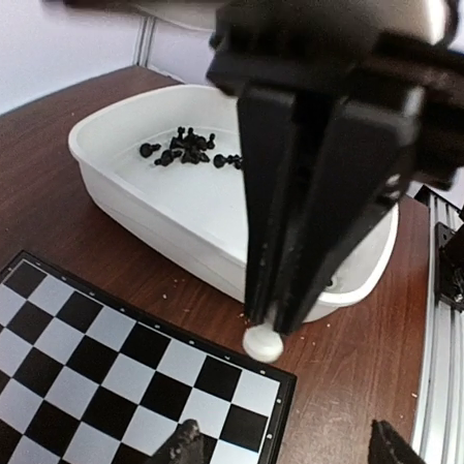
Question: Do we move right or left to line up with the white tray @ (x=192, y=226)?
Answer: Left

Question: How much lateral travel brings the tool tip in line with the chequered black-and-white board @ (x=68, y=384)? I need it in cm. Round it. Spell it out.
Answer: Left: sixteen centimetres

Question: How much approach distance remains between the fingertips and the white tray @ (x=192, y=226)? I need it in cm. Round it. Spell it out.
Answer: Nineteen centimetres

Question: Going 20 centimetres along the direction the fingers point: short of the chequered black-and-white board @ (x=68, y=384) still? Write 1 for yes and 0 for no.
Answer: 0

